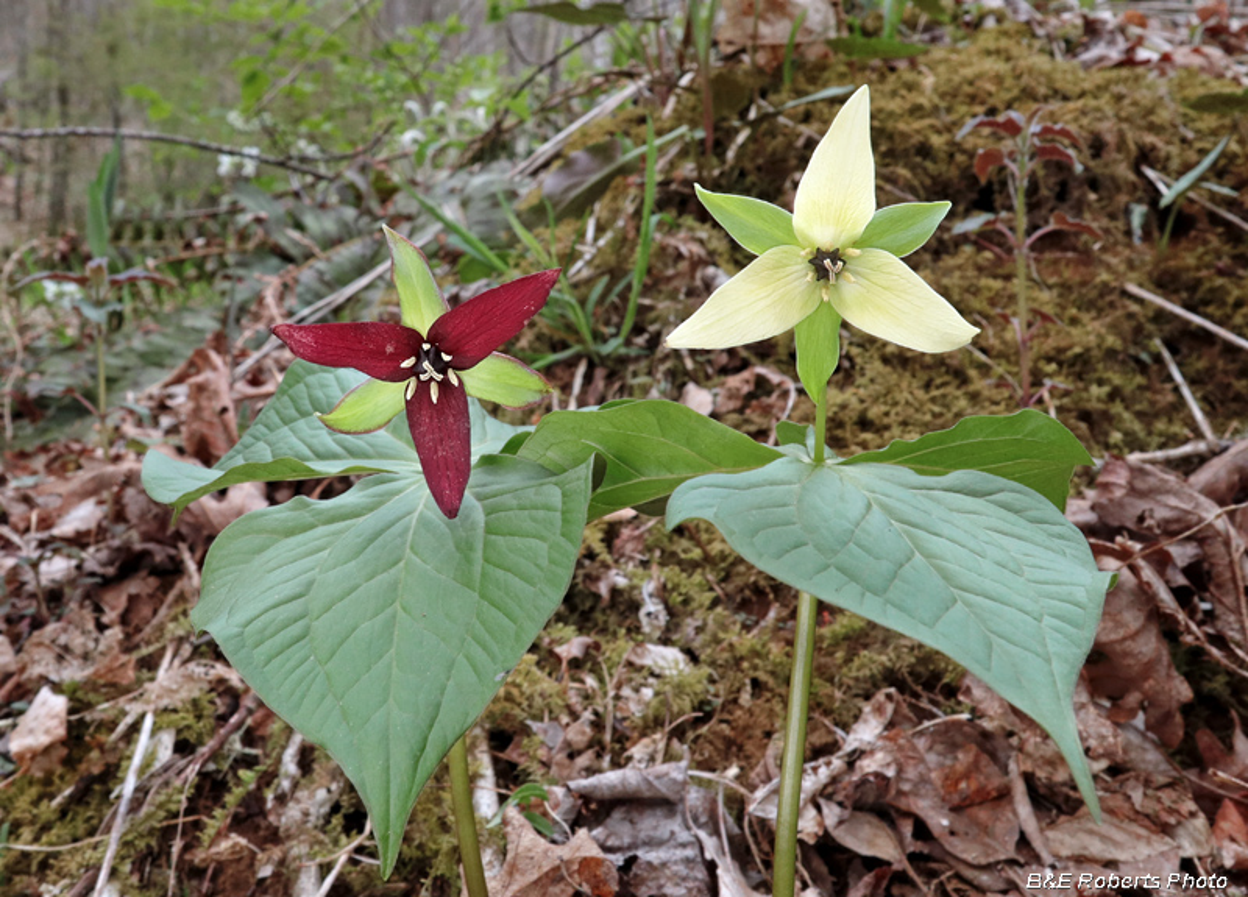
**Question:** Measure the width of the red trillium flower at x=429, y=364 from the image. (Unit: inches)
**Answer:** 2.7

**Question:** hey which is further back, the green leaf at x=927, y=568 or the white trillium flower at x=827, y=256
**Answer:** white trillium flower

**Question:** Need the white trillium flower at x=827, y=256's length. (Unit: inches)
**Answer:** 3.0

